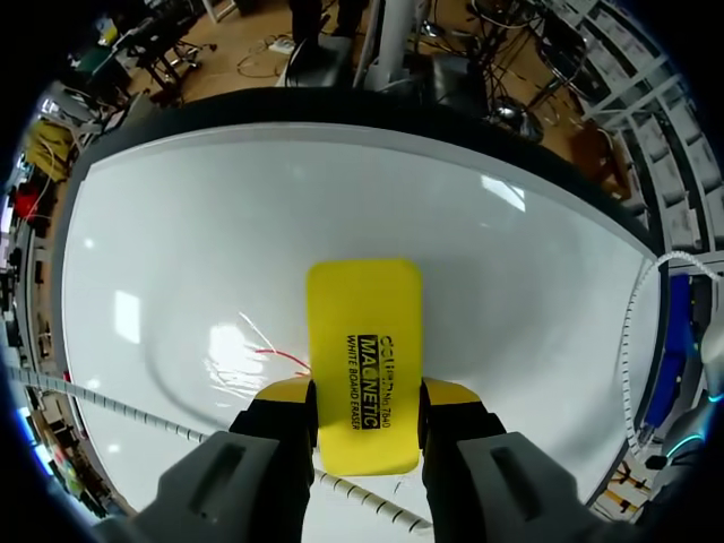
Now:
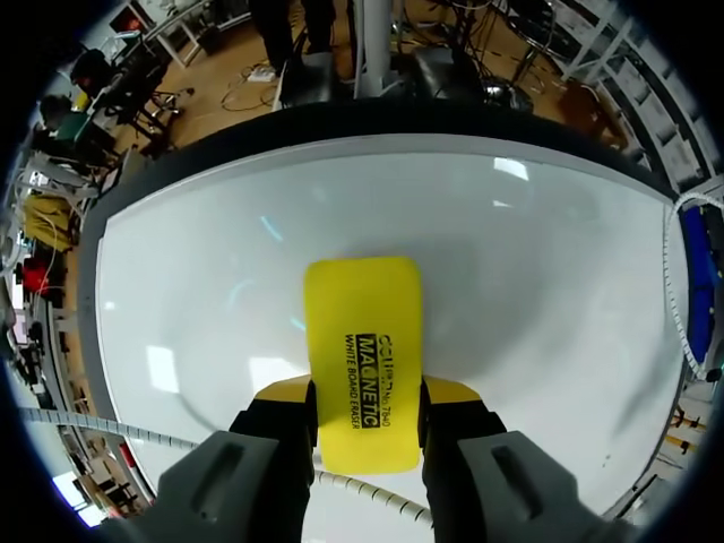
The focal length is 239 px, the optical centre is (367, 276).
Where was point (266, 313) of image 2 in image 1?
[166, 267]
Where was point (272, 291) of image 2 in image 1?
[172, 250]
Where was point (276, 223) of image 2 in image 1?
[189, 193]
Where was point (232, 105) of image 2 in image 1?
[247, 70]
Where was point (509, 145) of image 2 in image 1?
[432, 144]
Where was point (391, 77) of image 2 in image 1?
[401, 74]
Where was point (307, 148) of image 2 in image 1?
[231, 131]
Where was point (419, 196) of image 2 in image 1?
[301, 184]
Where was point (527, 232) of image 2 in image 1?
[417, 239]
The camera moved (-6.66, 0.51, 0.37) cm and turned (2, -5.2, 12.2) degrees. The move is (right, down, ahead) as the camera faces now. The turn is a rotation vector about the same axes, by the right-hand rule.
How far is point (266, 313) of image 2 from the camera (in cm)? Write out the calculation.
Match in image 1: (166, 267)
Lens distortion: too large to triangulate
Depth by eye ~ 12.9 cm
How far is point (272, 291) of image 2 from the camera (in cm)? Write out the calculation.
Match in image 1: (172, 250)
Lens distortion: too large to triangulate
Depth by eye ~ 13.0 cm
